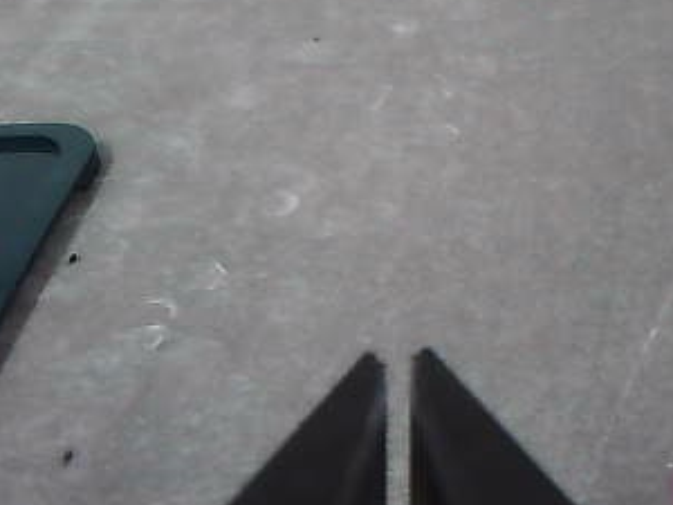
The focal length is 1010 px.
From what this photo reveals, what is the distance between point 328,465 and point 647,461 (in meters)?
0.180

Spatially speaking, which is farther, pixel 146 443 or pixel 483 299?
pixel 483 299

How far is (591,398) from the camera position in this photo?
272mm

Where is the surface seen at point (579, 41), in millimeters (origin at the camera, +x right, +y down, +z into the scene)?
(105, -91, 424)

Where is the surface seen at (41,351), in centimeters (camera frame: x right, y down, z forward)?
(-8.6, 2.8, 30.8)

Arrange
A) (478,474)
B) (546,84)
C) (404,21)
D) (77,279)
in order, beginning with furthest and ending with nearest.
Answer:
(404,21) > (546,84) > (77,279) > (478,474)

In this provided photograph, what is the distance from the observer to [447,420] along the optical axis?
103 mm

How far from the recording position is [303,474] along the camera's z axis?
94 millimetres

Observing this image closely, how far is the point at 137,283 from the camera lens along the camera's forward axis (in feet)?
1.075

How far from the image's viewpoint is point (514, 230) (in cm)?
33.0

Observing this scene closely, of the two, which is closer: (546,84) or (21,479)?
(21,479)

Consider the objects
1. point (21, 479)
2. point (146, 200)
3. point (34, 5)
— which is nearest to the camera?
point (21, 479)

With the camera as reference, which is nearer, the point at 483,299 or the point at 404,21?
the point at 483,299

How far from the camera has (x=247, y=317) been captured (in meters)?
0.310

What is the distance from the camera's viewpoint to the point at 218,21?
0.471 meters

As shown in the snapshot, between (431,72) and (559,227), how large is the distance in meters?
0.114

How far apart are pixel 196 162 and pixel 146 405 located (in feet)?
0.390

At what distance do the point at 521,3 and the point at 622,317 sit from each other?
21.2cm

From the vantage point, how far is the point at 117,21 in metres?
0.481

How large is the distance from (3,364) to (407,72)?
0.199m

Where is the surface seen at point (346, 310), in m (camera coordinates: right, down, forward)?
(0.003, 0.017, 0.308)

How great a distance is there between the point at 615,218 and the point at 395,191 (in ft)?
0.248

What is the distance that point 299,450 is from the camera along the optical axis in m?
0.099
